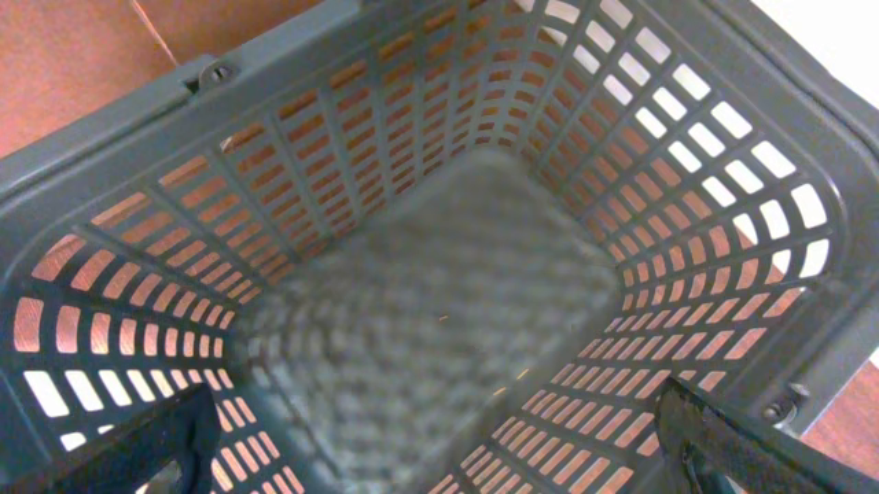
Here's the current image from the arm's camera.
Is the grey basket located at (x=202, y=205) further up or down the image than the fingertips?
up

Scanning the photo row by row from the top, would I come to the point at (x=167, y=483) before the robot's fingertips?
no

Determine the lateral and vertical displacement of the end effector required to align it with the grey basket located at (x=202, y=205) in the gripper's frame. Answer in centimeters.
left 14.5 cm and down 2.3 cm

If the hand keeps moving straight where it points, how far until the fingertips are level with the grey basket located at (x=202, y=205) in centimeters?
about 18.4 cm

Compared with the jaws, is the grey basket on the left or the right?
left

